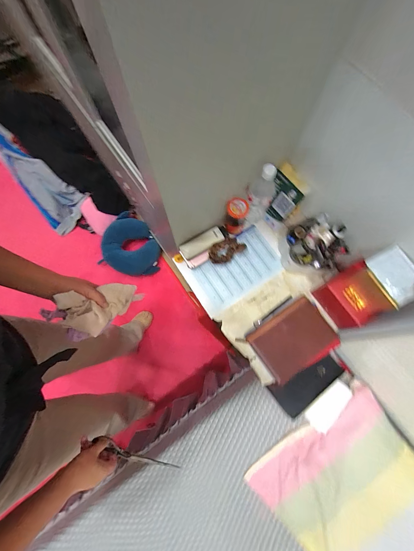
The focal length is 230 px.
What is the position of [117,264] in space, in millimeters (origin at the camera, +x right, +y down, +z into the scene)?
(-482, -61, 1252)

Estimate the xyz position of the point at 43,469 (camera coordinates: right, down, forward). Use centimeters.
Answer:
(-33.1, 39.4, 47.1)

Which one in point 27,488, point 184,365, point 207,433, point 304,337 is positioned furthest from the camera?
point 184,365

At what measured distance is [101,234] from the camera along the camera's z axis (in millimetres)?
1300

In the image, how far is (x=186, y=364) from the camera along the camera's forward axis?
1.170m

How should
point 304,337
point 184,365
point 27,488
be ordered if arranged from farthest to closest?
point 184,365 → point 304,337 → point 27,488

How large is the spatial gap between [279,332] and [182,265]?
0.341 meters

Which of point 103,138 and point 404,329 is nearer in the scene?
point 404,329

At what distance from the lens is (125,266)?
126.3cm

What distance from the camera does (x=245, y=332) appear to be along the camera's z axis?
2.187 feet

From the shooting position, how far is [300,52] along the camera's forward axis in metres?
0.368

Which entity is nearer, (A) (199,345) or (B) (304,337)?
(B) (304,337)

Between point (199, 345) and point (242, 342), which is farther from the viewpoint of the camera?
point (199, 345)

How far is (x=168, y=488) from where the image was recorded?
0.661 m

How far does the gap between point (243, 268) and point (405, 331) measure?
406mm

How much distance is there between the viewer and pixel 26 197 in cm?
126.5

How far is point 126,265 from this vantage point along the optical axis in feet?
4.144

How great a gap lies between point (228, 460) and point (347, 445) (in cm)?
33.0

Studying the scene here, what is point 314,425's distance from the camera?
67.1 cm

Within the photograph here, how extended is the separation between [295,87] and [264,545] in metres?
1.112

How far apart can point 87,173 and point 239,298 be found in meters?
1.129

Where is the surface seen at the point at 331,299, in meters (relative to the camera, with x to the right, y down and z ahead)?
(0.351, 0.067, 0.653)

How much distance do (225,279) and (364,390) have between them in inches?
20.19
